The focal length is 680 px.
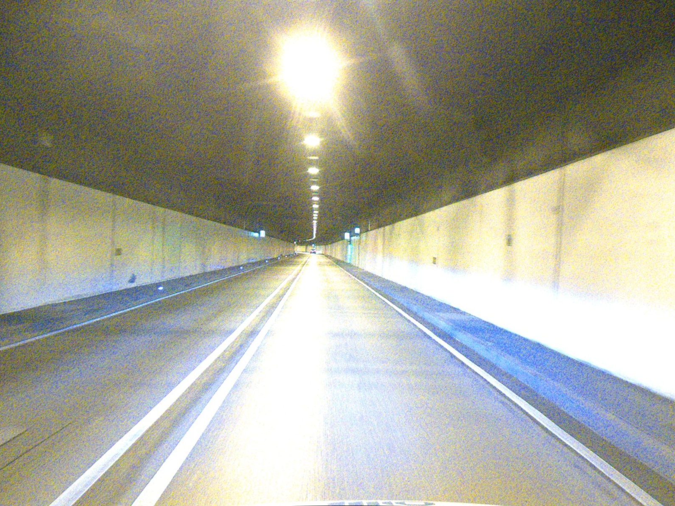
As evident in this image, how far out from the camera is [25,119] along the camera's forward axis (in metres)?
13.5

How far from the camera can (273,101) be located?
54.0 feet

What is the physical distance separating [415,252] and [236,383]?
1816 centimetres

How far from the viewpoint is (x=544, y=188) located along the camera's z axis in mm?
11043

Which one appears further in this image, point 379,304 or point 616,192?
point 379,304

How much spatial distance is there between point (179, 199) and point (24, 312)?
15.5 m

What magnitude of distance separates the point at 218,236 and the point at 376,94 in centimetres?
2671

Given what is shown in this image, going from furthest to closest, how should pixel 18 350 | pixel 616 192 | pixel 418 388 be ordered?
pixel 18 350 → pixel 616 192 → pixel 418 388

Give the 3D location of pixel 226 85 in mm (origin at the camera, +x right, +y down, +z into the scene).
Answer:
(-2423, -3501, 14943)

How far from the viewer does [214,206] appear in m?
39.0

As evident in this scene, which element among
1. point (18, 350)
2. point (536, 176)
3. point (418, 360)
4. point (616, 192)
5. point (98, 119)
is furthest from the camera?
point (98, 119)

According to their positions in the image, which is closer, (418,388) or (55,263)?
(418,388)

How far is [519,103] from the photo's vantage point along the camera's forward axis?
1251 centimetres

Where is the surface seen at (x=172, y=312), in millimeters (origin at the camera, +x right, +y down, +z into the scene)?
(-3920, 1354, 16281)

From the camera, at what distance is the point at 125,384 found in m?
7.65

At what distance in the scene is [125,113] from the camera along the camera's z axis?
1839cm

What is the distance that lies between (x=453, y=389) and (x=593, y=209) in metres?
3.21

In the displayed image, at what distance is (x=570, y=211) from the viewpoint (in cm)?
980

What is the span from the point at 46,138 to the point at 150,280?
33.6 ft

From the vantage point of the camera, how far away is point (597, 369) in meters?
8.21

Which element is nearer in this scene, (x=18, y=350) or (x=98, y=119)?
(x=18, y=350)

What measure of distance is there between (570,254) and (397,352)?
2.90 meters

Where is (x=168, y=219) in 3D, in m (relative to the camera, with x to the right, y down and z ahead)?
(-6.70, -1.26, 27.13)
